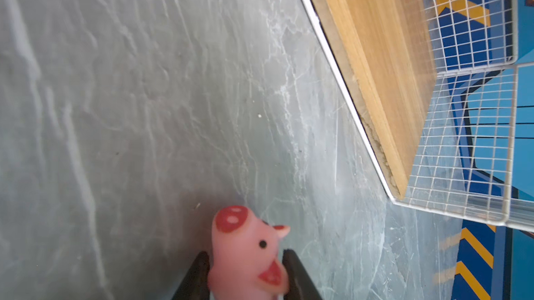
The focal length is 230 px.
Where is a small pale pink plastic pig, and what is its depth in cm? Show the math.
Pixel: (248, 276)
Edges: (210, 269), (286, 271)
Span in pixels = sqrt((286 - 210)^2 + (271 - 269)^2) = 76 px
Physical span ≈ 2.7 cm
Depth = focal length * physical span / span in pixels = 230 * 2.7 / 76 = 8.2 cm
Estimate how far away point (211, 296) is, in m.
0.102
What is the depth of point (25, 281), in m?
0.066
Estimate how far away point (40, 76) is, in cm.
6.8
